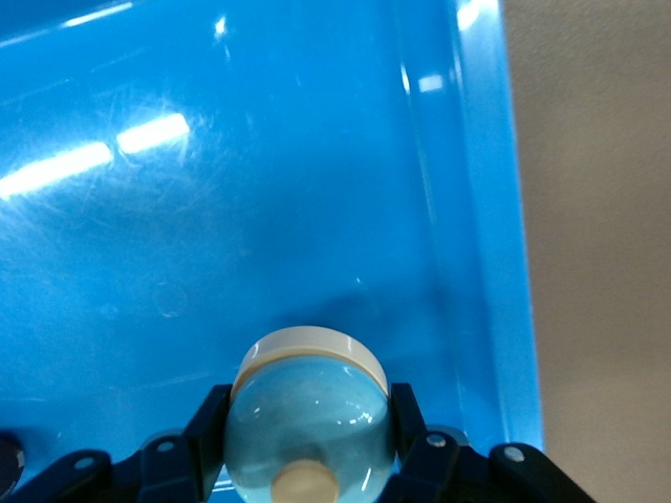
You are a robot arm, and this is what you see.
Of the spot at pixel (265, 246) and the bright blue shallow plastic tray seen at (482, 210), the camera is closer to the bright blue shallow plastic tray seen at (482, 210).
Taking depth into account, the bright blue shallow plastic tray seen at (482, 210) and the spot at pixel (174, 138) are 11 cm apart.
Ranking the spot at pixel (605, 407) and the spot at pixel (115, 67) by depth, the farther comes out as the spot at pixel (605, 407).
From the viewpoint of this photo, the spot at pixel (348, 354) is 14 cm away.
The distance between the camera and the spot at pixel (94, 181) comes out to 16 cm.
